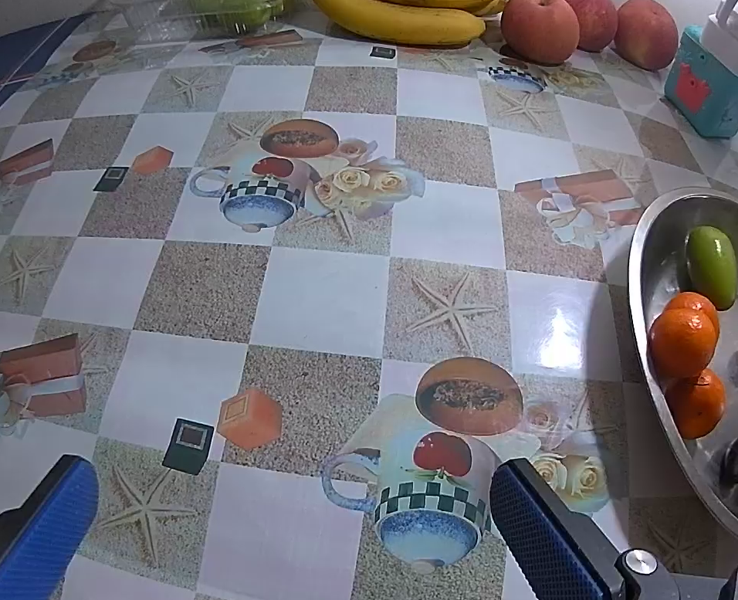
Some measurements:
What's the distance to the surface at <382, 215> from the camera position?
27.4 cm
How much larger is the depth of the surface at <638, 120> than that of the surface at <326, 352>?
11.4 cm
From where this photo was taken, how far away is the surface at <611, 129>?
33.0 cm
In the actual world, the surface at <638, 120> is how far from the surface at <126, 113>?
42.7 cm
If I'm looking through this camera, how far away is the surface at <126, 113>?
32.2 cm
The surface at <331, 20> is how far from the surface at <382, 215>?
25.9 cm
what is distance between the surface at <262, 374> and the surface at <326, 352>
3.2 cm
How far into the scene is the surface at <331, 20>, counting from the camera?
40.3 cm
